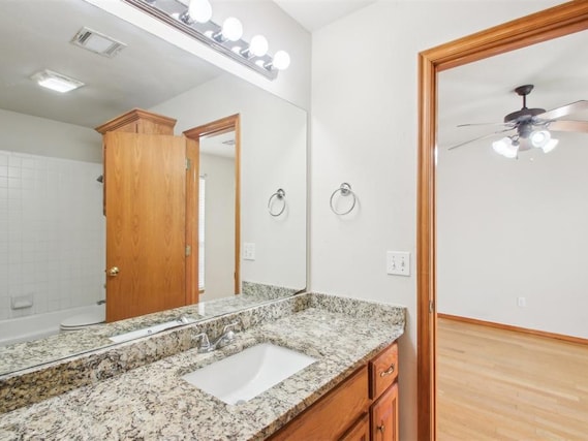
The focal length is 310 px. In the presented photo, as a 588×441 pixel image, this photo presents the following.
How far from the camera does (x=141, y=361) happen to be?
1.03m

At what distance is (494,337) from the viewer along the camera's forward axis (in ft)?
11.7

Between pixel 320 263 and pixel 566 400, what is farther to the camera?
pixel 566 400

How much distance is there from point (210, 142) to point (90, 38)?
1.79ft

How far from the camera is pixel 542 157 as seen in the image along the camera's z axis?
3.62 metres

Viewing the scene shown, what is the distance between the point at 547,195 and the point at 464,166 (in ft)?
3.28

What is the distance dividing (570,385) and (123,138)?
356cm

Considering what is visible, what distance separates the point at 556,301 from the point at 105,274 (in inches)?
178

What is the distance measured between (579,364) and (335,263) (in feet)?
9.67

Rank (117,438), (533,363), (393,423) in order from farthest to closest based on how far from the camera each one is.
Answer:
(533,363) → (393,423) → (117,438)

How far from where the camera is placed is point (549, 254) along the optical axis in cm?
358

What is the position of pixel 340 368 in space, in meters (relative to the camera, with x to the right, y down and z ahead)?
(0.16, 0.50, 1.04)

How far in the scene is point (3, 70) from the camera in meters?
0.82

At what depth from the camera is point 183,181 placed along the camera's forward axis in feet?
4.14

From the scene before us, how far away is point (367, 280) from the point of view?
5.22 feet

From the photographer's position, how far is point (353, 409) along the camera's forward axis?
110 cm

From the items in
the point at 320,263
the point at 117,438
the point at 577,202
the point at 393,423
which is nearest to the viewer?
the point at 117,438

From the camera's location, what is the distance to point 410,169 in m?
1.45

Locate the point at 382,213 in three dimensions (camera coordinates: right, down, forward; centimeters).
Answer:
(45, -4, 154)

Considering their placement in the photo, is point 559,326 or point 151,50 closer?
point 151,50

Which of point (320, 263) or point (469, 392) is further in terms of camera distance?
point (469, 392)

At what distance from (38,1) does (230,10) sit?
75 cm

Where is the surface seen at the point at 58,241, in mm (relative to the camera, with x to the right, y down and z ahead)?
(-684, 60, 894)
